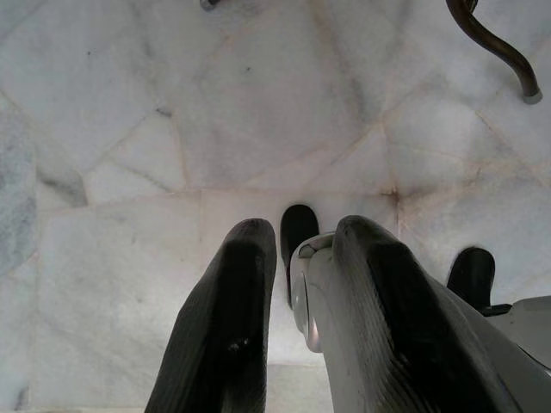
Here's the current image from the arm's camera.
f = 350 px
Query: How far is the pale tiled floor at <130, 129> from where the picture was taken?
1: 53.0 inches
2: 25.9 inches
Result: 2
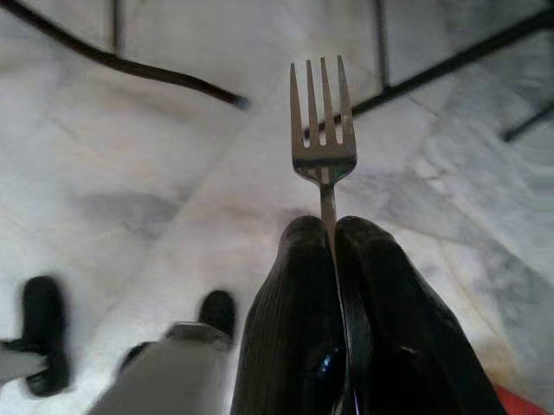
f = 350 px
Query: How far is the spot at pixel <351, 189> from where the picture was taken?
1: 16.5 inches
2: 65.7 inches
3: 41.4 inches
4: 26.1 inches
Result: 4
